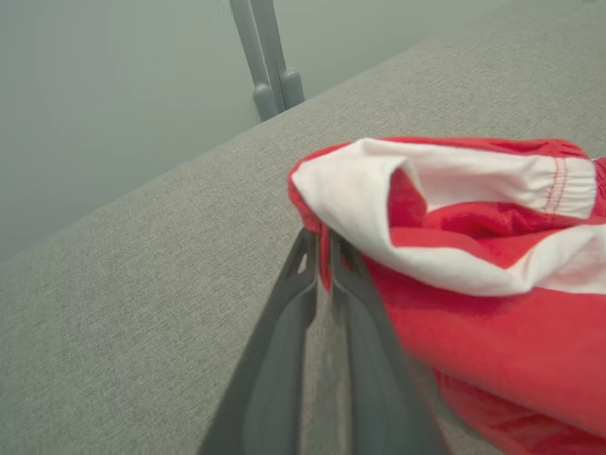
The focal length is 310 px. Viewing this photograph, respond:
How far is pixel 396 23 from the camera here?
680 mm

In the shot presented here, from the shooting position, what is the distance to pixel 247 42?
0.537m

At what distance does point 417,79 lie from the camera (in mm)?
322

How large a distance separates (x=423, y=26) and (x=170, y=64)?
60.6cm

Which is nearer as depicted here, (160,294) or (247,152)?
(160,294)

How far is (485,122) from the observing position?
0.849ft

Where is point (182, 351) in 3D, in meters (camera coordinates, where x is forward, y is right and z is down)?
(0.185, -0.071, 0.073)

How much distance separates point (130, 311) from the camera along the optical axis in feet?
0.676

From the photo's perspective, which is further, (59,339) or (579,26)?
(579,26)

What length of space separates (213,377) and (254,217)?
4.42 inches

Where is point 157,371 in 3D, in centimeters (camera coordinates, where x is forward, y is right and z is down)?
(18.0, -8.4, 8.3)

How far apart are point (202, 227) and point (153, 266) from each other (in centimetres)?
4.4

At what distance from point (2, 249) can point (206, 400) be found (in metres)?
0.583

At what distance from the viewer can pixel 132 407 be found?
0.560ft

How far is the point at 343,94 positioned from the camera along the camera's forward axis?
13.23 inches

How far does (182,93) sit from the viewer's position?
532 millimetres

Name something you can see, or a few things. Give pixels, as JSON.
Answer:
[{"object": "garment", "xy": [509, 304]}]

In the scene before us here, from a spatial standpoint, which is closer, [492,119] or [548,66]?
[492,119]
